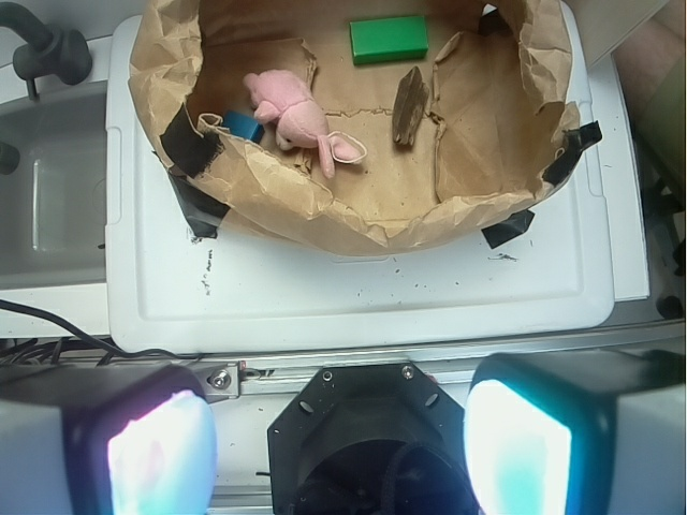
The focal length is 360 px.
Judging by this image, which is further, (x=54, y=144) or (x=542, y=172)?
(x=54, y=144)

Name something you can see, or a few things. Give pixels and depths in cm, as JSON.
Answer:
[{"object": "white plastic lid", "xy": [354, 290], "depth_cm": 29.0}, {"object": "brown paper bag", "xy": [354, 214], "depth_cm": 16.6}]

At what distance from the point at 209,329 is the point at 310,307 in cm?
8.6

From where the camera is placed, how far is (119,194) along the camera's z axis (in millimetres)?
299

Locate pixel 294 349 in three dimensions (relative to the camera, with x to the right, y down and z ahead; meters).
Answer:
(-0.026, 0.071, 0.289)

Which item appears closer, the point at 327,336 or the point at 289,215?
the point at 289,215

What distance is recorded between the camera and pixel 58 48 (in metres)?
0.290

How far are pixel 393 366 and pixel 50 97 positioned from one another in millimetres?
411

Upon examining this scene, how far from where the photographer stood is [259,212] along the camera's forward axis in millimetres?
187

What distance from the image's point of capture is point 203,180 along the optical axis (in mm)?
186

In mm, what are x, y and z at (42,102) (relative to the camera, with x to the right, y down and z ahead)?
(-287, -162, 329)

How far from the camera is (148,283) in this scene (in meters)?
0.295

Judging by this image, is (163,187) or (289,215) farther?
(163,187)

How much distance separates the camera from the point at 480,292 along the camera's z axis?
0.288m

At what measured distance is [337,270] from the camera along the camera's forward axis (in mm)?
291

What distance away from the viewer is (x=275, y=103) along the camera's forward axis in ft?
0.861

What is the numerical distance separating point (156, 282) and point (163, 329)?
0.040 m

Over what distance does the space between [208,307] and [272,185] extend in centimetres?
15.8
